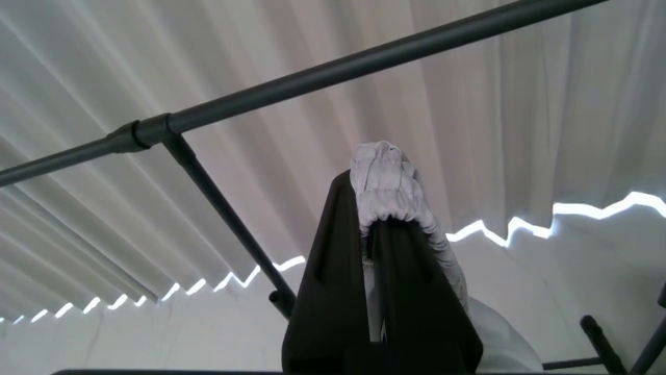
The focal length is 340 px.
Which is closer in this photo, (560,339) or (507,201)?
(560,339)

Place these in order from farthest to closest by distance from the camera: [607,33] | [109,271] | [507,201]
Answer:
[109,271] > [507,201] > [607,33]

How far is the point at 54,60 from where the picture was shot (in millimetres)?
975

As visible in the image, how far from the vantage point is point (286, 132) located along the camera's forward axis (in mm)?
1137

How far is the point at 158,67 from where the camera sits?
984mm

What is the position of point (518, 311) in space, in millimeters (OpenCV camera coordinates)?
(665, 431, 1184)

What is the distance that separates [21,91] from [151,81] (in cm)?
41.5

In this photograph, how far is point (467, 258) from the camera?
137.5 centimetres

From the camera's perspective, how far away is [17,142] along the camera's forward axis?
1156 mm

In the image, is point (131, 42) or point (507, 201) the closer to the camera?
point (131, 42)

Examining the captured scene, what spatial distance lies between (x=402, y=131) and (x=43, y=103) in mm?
1162

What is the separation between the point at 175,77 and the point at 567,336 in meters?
1.48

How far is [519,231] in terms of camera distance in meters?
1.38

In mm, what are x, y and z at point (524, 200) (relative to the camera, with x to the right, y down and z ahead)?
(752, 41, 1297)

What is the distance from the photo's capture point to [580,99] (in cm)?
103.7

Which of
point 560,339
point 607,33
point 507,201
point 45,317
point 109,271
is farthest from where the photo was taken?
point 45,317

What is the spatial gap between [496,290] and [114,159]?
58.18 inches

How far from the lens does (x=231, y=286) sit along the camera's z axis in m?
1.66

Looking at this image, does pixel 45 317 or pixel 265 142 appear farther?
pixel 45 317

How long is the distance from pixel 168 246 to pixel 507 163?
144.3 centimetres

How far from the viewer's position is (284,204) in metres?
1.35

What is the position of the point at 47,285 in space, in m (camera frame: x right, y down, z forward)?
(-1.444, 0.488, 1.709)

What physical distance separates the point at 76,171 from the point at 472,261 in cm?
156.1
